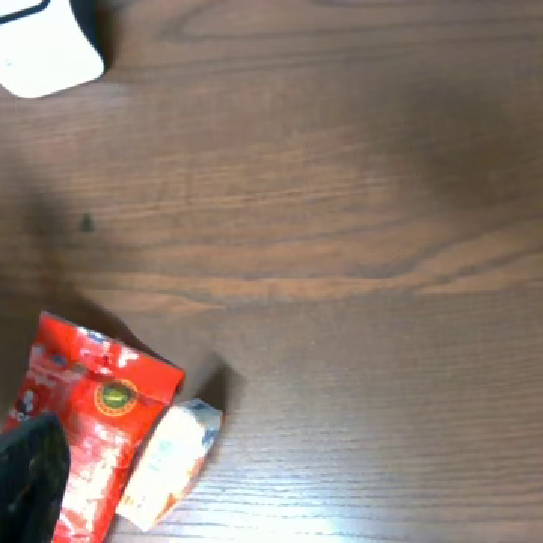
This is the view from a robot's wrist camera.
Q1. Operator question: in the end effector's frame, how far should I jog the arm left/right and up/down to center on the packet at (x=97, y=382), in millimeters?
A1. The sideways and vertical offset from the gripper's axis to the packet at (x=97, y=382) is 146 mm to the left and 145 mm down.

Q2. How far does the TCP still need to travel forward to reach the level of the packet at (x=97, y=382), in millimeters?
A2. Still 209 mm.

